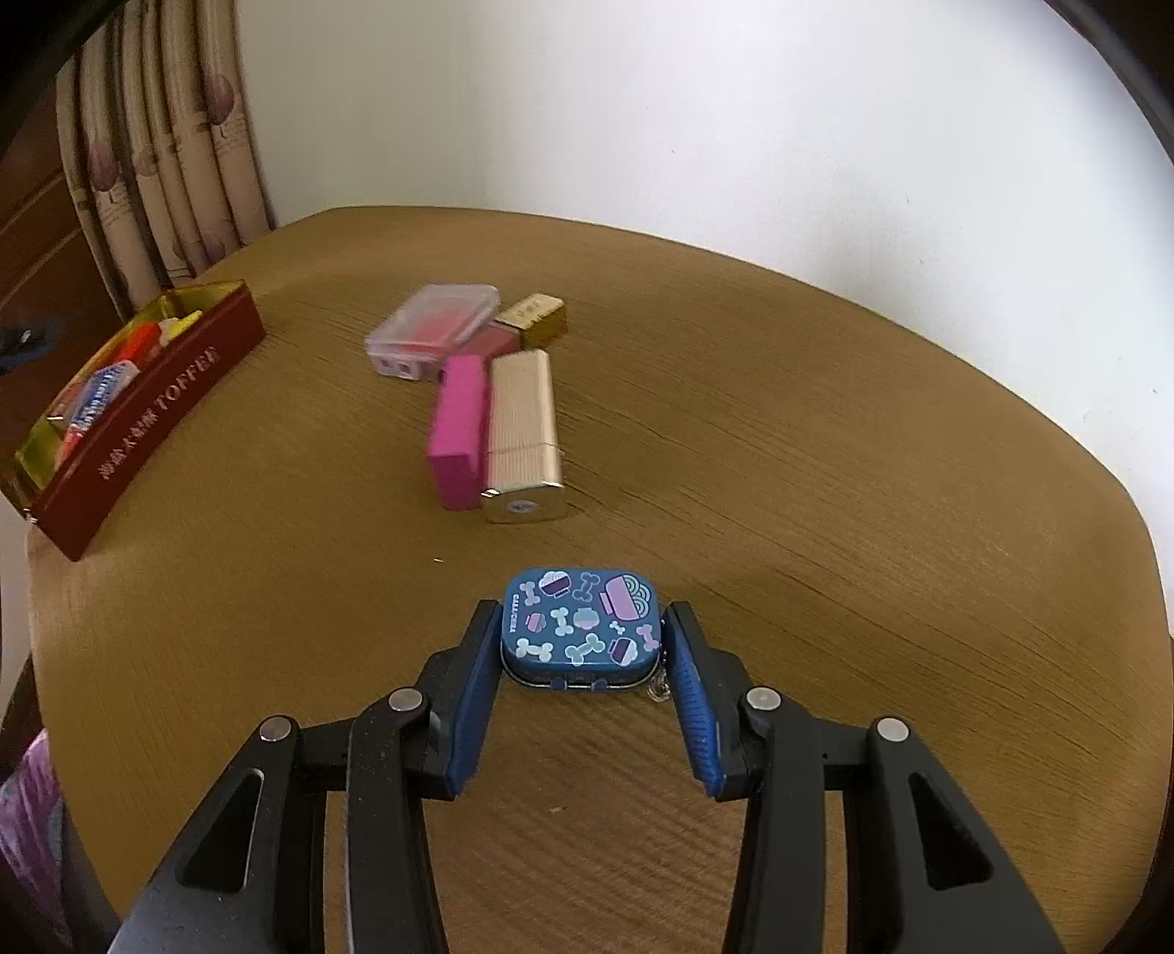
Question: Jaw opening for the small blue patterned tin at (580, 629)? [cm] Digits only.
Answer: 3.7

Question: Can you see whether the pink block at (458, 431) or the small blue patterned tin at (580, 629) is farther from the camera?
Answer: pink block

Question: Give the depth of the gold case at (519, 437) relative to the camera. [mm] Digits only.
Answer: 165

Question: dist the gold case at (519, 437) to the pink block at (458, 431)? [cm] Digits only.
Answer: 2.3

